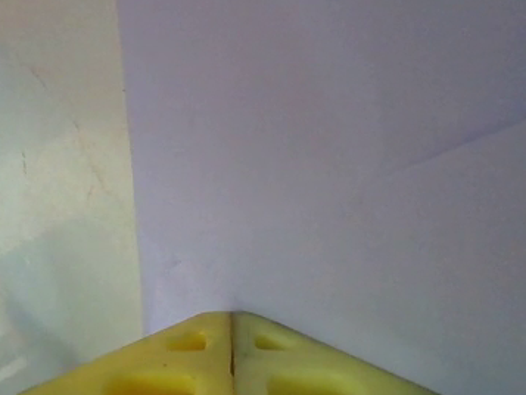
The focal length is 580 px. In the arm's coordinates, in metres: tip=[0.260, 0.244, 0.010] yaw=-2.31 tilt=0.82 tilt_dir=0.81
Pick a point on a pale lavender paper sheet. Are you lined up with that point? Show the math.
Pale lavender paper sheet: pixel (416, 126)
Going straight down, the gripper lands at: (244, 333)
Error right in the picture ≈ 0.025 m
Error up in the picture ≈ 0.047 m
Picture right, in the arm's axes = (cos(yaw), sin(yaw)) = (cos(-2.31), sin(-2.31)) = (-0.674, -0.739)
Picture up, in the arm's axes = (-sin(yaw), cos(yaw)) = (0.739, -0.674)
Move = error right × picture right + error up × picture up = 0.025 × (-0.674, -0.739) + 0.047 × (0.739, -0.674) = (0.018, -0.050) m
Target = tip + move = (0.260, 0.244) + (0.018, -0.050) = (0.278, 0.194) m
Length of the move = √(0.018² + (-0.050)²) = 0.053 m
Lined up (within 0.02 m)? 0.053 ≥ 0.02, so no
